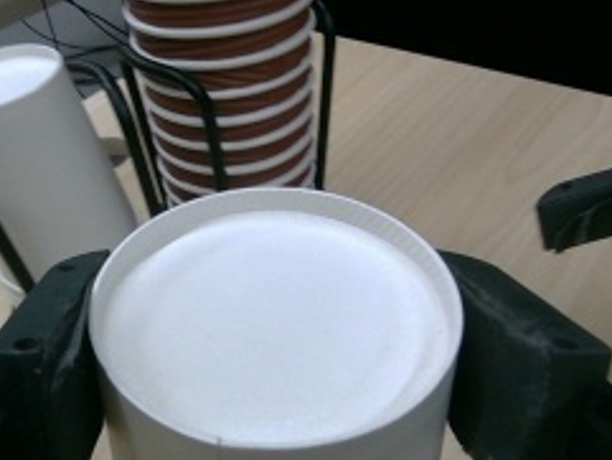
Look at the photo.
In camera coordinates, the cup @ (275, 326) has a depth of 8.3 centimeters.
Point (501, 255) sits 32.3 centimeters from the camera.
From the look of it, point (280, 296) is 8.7 centimeters from the camera.
